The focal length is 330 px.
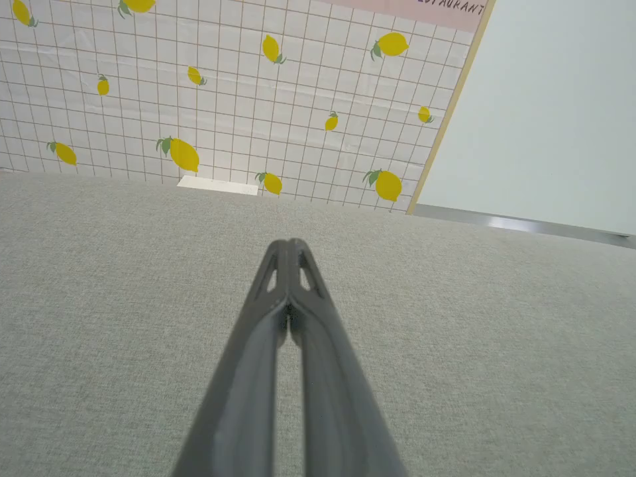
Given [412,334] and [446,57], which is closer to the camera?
[412,334]

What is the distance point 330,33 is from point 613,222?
1347 millimetres

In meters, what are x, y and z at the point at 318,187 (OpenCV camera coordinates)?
(-0.001, -0.154, 0.977)

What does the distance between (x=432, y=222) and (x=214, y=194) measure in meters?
0.296

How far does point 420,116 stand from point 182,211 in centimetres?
73.7

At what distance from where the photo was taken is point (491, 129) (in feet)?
3.670

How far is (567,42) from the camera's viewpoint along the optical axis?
0.990 meters

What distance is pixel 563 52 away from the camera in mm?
1005

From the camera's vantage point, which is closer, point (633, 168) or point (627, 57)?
point (627, 57)

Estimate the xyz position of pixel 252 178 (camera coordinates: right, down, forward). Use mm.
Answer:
(-195, -178, 944)

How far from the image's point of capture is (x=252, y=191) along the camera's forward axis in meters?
0.919

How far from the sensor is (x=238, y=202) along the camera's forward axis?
40.1 centimetres

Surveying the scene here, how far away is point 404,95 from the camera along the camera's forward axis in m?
0.853

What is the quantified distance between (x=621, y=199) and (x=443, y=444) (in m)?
1.558

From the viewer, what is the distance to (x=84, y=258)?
0.263 metres

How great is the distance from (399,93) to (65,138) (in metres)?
0.920

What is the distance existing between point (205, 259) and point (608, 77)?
1.359 metres

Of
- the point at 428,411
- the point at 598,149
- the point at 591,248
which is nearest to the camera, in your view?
the point at 428,411

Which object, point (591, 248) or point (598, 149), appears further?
point (598, 149)

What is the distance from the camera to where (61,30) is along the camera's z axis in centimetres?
67.5

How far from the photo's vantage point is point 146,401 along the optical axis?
0.181 m

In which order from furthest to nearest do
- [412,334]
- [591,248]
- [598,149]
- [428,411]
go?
[598,149] > [591,248] > [412,334] > [428,411]

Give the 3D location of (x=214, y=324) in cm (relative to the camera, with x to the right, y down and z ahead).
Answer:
(-7.6, 6.3, 23.3)
